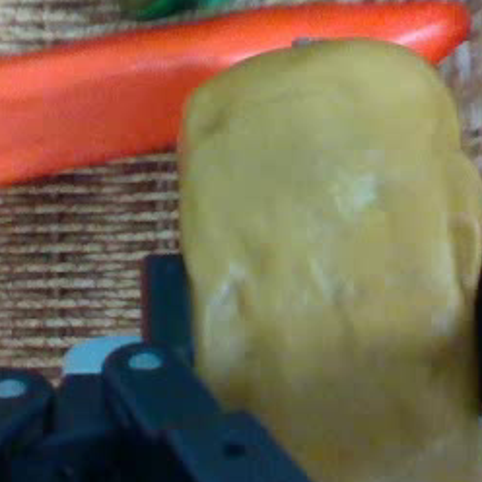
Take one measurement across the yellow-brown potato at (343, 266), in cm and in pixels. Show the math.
Real span ≈ 4.3 cm
Edge pixels: (190, 268), (479, 266)
Apparent span = sqrt((479 - 190)^2 + (268 - 266)^2) = 289 px
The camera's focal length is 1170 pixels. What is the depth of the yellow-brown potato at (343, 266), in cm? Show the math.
Depth = focal length * real span / apparent span = 1170 * 4.3 / 289 = 17.4 cm
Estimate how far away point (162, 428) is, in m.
0.12
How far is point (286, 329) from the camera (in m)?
0.17
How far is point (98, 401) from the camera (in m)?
0.14
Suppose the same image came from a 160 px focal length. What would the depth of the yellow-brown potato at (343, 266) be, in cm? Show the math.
Depth = focal length * real span / apparent span = 160 * 4.3 / 289 = 2.4 cm
